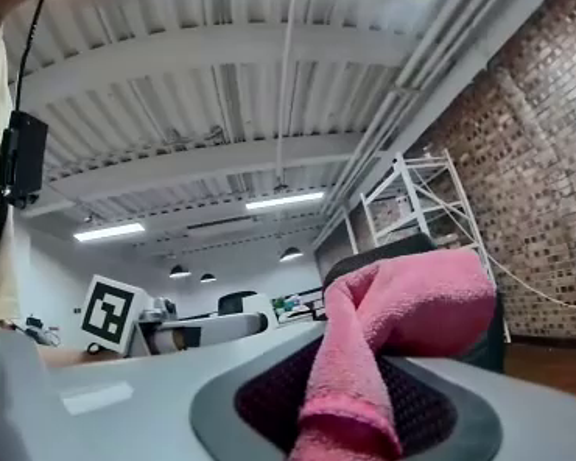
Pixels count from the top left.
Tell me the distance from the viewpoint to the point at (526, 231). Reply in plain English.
About 1.18 metres from the camera.
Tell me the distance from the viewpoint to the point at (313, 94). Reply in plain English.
About 2.28 metres from the camera.
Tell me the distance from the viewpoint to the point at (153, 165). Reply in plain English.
About 2.77 metres from the camera.
